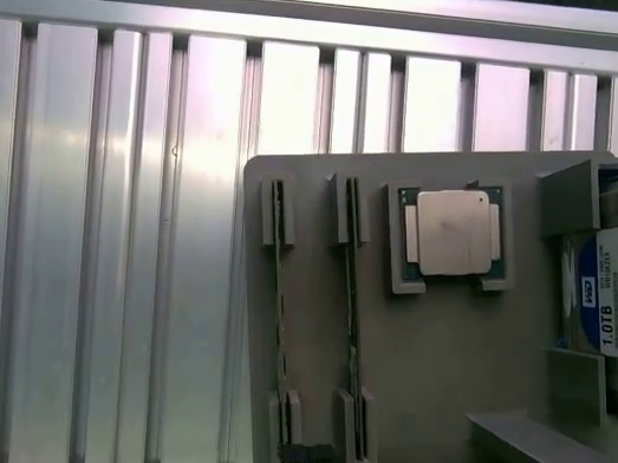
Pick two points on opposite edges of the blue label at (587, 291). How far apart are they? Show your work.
Actual size ~ 4.8 cm
Opposite edges: (586, 244), (589, 342)
Size in the image = sqrt((589 - 586)**2 + (342 - 244)**2) = 98 px
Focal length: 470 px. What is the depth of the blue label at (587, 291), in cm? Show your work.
Distance = focal length * actual size / size in the image = 470 * 4.8 / 98 = 23.0 cm
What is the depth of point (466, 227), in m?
0.235
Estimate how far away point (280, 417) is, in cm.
22.5
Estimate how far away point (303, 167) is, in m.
0.244
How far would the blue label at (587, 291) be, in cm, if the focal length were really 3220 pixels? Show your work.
Distance = focal length * actual size / size in the image = 3220 * 4.8 / 98 = 157.7 cm
